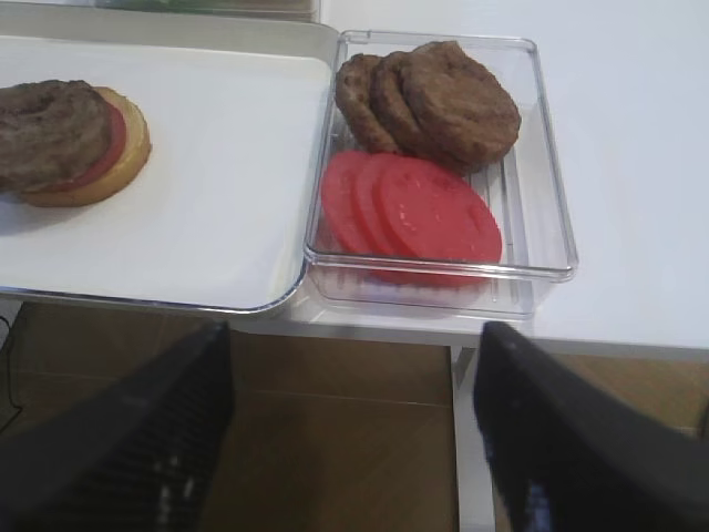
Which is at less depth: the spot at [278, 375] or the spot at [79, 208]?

Should be the spot at [79, 208].

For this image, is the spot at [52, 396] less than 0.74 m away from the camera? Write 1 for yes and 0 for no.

0

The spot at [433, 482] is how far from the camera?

Maybe 0.985 m.

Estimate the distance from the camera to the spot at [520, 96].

The depth is 0.370 m.

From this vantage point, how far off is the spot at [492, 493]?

Looks like 0.967 m.

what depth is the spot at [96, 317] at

I'd estimate 1.129 m.

